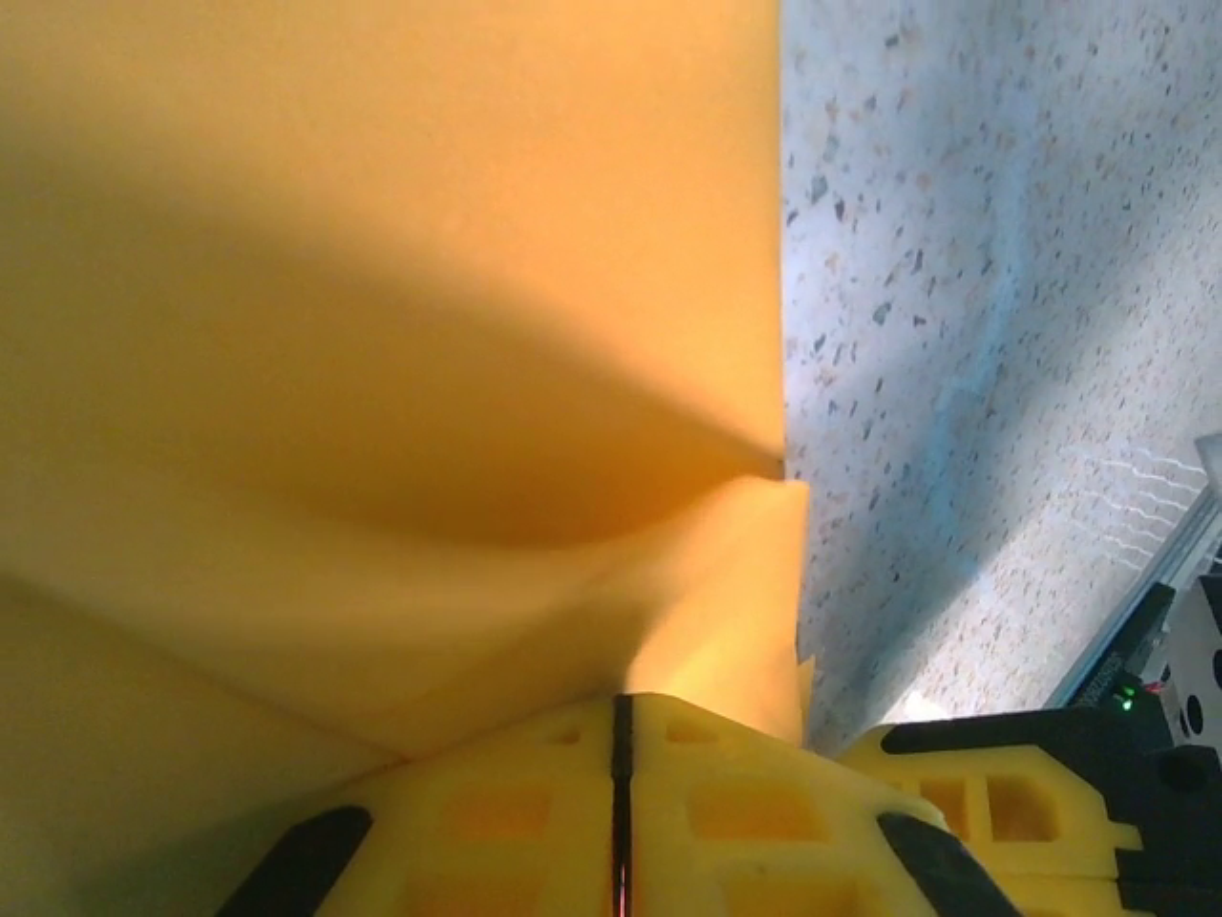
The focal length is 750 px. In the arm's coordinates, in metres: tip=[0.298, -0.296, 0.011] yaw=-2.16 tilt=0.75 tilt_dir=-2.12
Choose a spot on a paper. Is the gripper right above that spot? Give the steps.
Paper: pixel (382, 344)
Going straight down, the gripper lands at: (609, 721)
Gap right in the image ≈ -0.023 m
Gap up in the image ≈ 0.054 m
Image right, in the arm's axes = (cos(yaw), sin(yaw)) = (cos(-2.16), sin(-2.16)) = (-0.556, -0.831)
Image up, in the arm's axes = (-sin(yaw), cos(yaw)) = (0.831, -0.556)
Move = gap right * image right + gap up * image up = -0.023 * (-0.556, -0.831) + 0.054 * (0.831, -0.556) = (0.058, -0.011) m
Goal = tip + move = (0.298, -0.296) + (0.058, -0.011) = (0.356, -0.307) m
Length of the move = sqrt(0.058^2 + (-0.011)^2) = 0.059 m
Lined up (within 0.02 m)? 0.059 >= 0.02, so no
